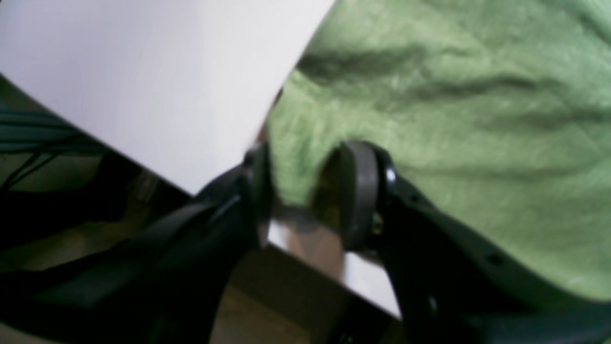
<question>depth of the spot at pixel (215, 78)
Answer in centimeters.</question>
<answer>Close to 10.8 cm.</answer>
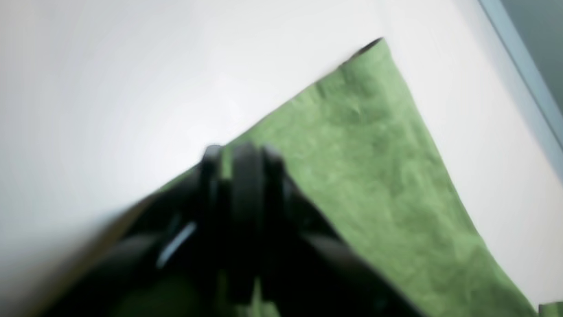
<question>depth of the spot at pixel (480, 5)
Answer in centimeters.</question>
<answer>Close to 55.2 cm.</answer>
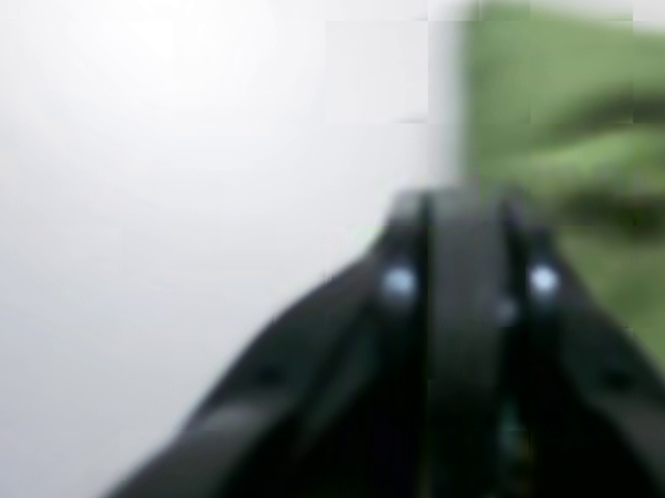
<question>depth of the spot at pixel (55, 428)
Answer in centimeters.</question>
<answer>Close to 15.3 cm.</answer>
